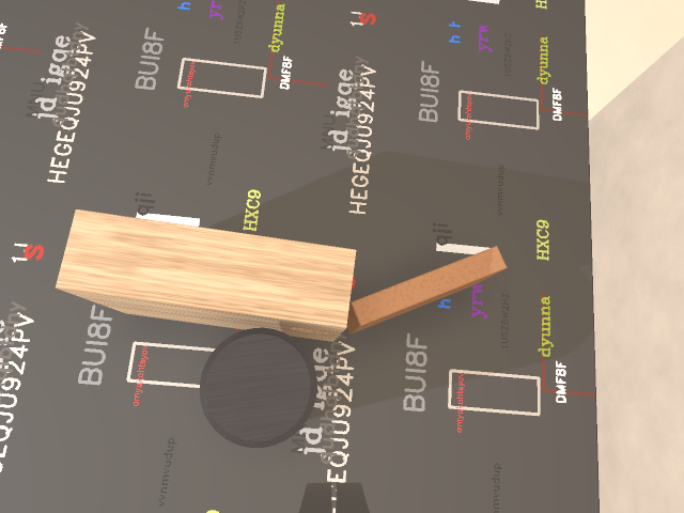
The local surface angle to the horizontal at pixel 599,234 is 90 degrees.
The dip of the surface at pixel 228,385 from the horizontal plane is 0 degrees.
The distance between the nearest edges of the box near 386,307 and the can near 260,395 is 41 millimetres.
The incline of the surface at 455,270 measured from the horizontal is 0 degrees.
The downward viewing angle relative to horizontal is 76 degrees.
